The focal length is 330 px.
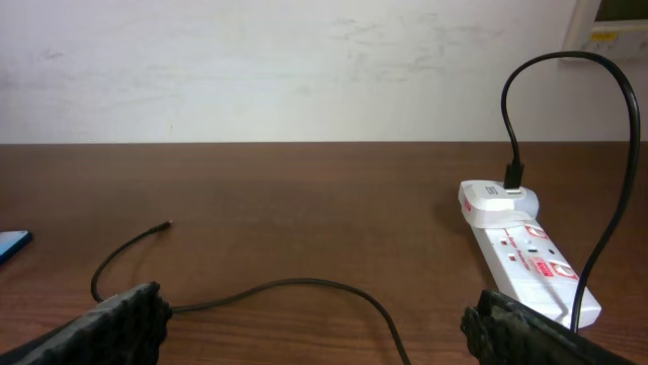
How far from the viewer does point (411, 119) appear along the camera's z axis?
594 mm

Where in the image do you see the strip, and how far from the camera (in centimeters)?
(527, 252), 30.9 centimeters

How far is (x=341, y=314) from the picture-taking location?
0.951ft

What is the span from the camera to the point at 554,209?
0.41m

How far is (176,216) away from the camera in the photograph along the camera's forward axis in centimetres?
43.5

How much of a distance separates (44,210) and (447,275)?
53.8 centimetres

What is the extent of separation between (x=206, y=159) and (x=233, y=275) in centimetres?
30.4

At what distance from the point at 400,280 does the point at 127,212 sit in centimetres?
37.0

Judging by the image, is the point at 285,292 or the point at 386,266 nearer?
the point at 285,292

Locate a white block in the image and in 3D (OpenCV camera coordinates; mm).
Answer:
(502, 198), at (185, 17, 334)

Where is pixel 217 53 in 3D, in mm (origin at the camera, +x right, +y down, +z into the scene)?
(-179, -221, 563)

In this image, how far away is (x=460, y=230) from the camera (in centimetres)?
38.4

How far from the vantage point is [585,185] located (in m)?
0.46

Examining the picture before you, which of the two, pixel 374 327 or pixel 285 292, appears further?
pixel 285 292

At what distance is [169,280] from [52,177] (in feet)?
1.26

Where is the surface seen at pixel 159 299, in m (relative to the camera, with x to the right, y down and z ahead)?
(-0.046, 0.033, 0.093)

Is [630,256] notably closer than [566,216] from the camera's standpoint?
Yes

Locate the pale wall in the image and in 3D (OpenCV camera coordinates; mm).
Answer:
(303, 61), at (-30, -204, 558)

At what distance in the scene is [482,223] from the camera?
341 mm

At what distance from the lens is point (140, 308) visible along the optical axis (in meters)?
0.08
